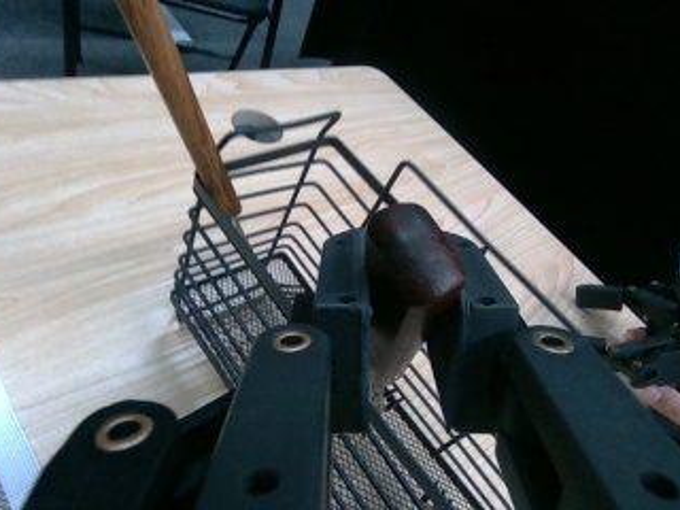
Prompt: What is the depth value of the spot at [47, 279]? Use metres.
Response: 0.269 m

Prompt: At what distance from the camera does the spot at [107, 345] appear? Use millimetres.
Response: 258 mm

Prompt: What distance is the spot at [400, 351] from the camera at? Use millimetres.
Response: 95 mm

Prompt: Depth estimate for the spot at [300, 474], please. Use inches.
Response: 1.9 in

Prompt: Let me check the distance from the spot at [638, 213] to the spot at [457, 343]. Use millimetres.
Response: 937 mm

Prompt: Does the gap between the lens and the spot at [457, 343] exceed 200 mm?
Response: no

